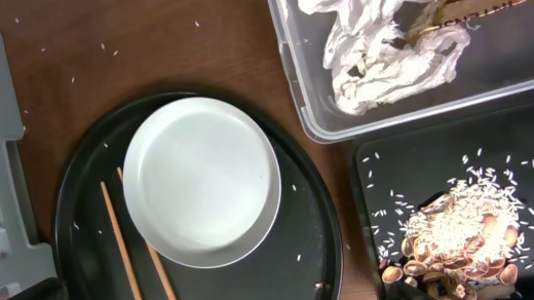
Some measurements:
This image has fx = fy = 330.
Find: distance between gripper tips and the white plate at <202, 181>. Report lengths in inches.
About 11.3 inches

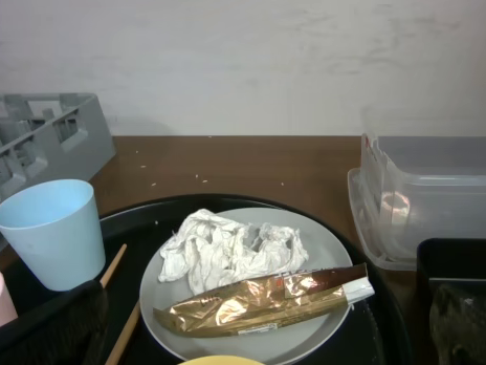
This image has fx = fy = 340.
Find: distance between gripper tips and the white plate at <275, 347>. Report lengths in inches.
About 7.5 inches

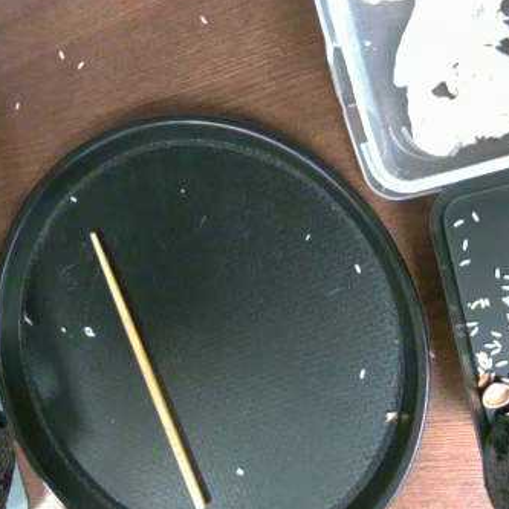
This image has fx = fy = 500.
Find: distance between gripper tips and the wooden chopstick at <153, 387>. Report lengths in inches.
About 12.9 inches

